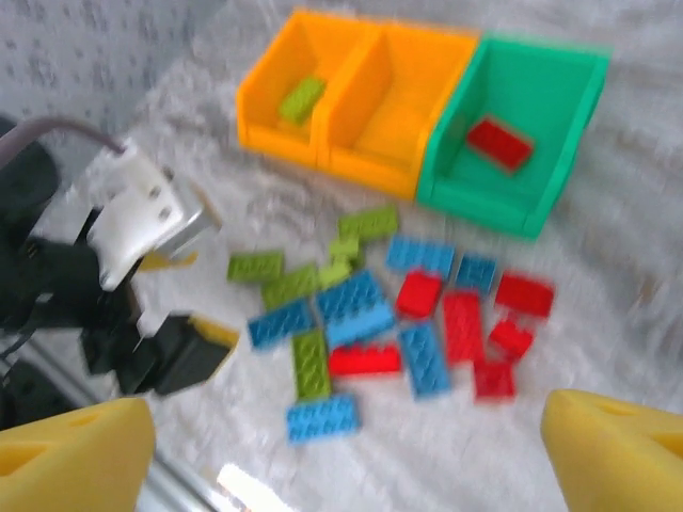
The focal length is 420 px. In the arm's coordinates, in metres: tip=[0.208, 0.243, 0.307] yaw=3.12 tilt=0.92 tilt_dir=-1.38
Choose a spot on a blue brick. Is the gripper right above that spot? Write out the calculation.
Blue brick: pixel (331, 416)
Spot straight below the gripper: (442, 444)
Error right in the image ≈ -0.093 m
Error up in the image ≈ 0.024 m
Image right, in the arm's axes = (cos(yaw), sin(yaw)) = (cos(3.12), sin(3.12)) = (-1.000, 0.022)
Image up, in the arm's axes = (-sin(yaw), cos(yaw)) = (-0.022, -1.000)
Move = error right · image right + error up · image up = -0.093 · (-1.000, 0.022) + 0.024 · (-0.022, -1.000) = (0.092, -0.026) m
Goal = tip + move = (0.208, 0.243) + (0.092, -0.026) = (0.300, 0.217) m
Length of the move = √(0.092² + (-0.026)²) = 0.096 m
Lined up (within 0.02 m)? 0.096 ≥ 0.02, so no
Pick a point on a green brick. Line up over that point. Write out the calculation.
Green brick: pixel (310, 347)
Spot straight below the gripper: (442, 444)
Error right in the image ≈ -0.114 m
Error up in the image ≈ 0.087 m
Image right, in the arm's axes = (cos(yaw), sin(yaw)) = (cos(3.12), sin(3.12)) = (-1.000, 0.022)
Image up, in the arm's axes = (-sin(yaw), cos(yaw)) = (-0.022, -1.000)
Move = error right · image right + error up · image up = -0.114 · (-1.000, 0.022) + 0.087 · (-0.022, -1.000) = (0.112, -0.090) m
Goal = tip + move = (0.208, 0.243) + (0.112, -0.090) = (0.320, 0.153) m
Length of the move = √(0.112² + (-0.090)²) = 0.144 m
Lined up before moving (within 0.02 m)? 0.144 ≥ 0.02, so no
